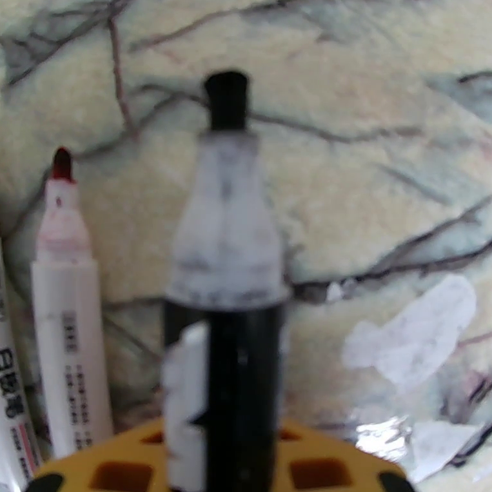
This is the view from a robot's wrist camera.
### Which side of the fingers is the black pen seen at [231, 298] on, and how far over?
0.5 centimeters to the right

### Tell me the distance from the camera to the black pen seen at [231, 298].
around 4.3 centimeters

